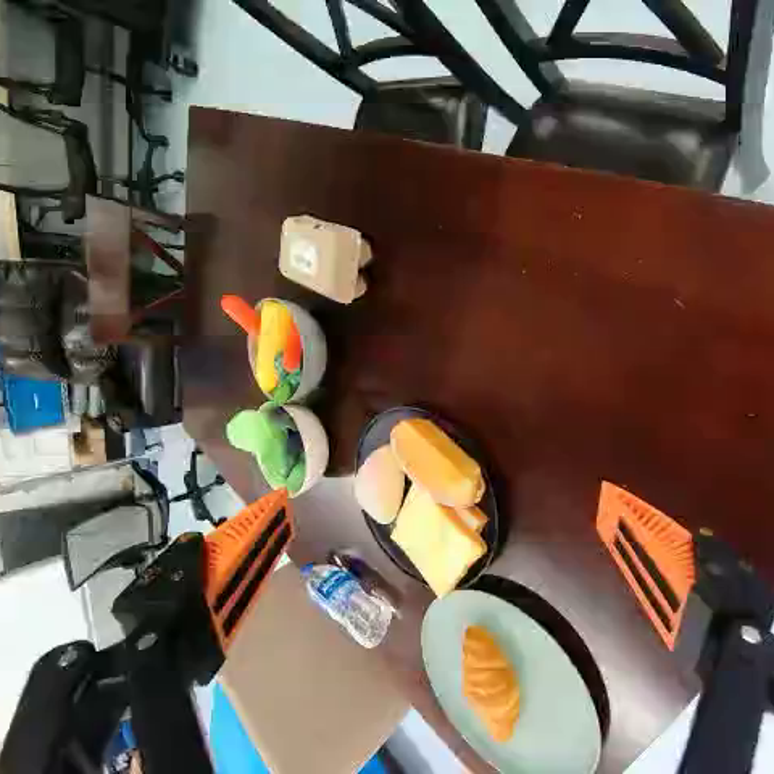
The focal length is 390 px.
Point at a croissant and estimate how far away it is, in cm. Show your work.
Position in the image: (487, 676)
Edges: (491, 636), (491, 734)
Size in pixels = 734 - 636 = 98 px
Physical size: about 12.3 cm
Depth = focal length * physical size / size in pixels = 390 * 12.3 / 98 = 48.9 cm
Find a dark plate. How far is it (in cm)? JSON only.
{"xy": [376, 431], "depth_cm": 57.9}
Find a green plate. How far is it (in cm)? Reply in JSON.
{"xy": [555, 740], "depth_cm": 46.0}
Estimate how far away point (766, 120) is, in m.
0.762
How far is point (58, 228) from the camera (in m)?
2.708
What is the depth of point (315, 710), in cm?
82.0
